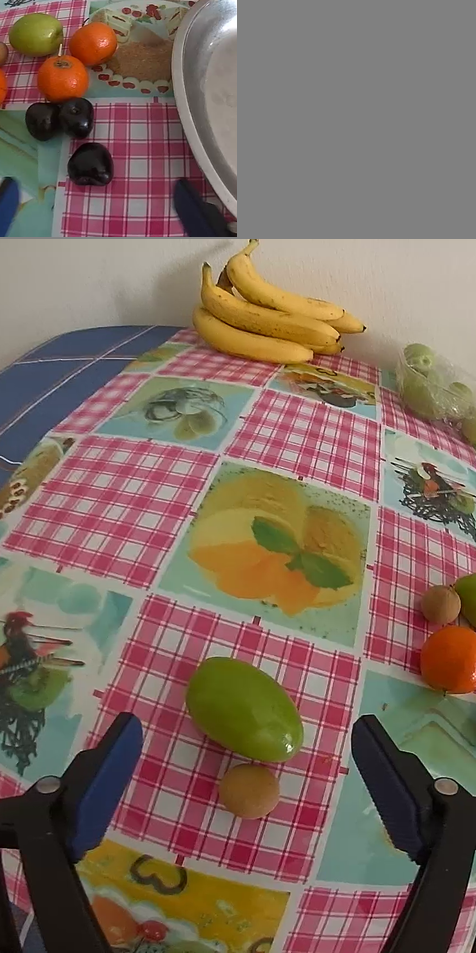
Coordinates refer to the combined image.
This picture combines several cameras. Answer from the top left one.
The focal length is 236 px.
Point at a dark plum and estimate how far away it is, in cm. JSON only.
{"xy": [90, 164], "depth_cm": 13.6}
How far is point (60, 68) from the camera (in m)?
0.154
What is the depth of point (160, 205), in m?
0.139
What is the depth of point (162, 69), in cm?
18.0
